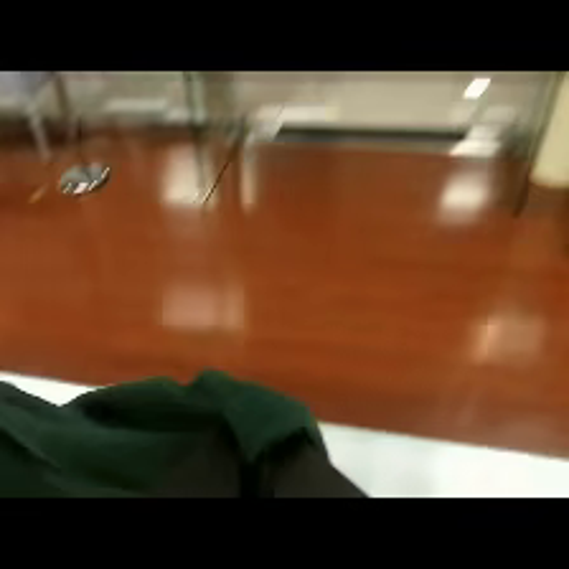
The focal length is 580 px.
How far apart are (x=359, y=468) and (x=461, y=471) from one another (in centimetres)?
13.3

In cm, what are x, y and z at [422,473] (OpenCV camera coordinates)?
(23.4, 21.0, 77.4)

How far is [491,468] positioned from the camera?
0.77 m

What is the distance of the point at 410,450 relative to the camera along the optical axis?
801 mm

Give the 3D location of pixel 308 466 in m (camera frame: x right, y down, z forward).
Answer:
(0.016, 0.038, 0.147)

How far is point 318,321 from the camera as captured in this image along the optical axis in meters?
1.16

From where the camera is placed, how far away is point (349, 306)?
3.889 ft

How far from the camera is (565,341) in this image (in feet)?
3.46

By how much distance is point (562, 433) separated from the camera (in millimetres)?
892

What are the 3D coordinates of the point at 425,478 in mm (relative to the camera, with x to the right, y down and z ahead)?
(235, 215, 769)

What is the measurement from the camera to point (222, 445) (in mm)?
162

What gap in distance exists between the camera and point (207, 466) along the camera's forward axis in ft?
0.49

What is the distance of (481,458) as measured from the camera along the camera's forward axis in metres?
0.79
